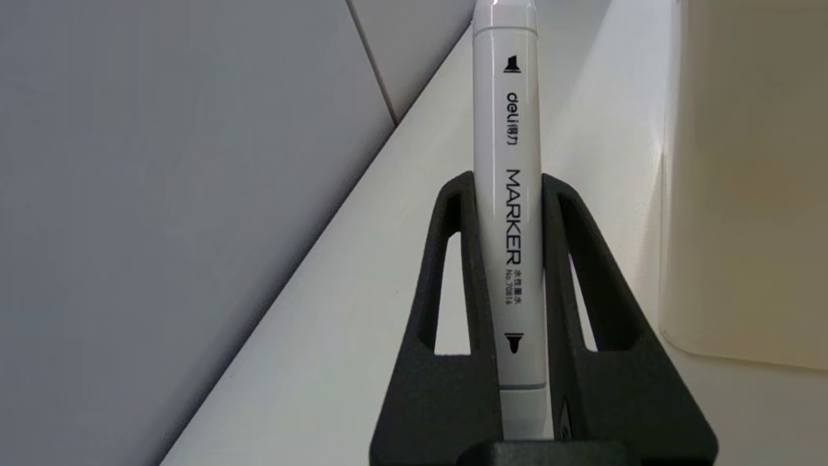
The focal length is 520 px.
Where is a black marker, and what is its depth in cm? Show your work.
Location: (509, 161)
Endpoints: (474, 182), (542, 178)
Size in pixels = sqrt((542 - 474)^2 + (182 - 178)^2) = 68 px
Actual size ≈ 1.5 cm
Distance from the camera = focal length * actual size / size in pixels = 520 * 1.5 / 68 = 11.5 cm
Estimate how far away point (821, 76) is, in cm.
8.1
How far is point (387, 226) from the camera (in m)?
0.24
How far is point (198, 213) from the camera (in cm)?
18.6
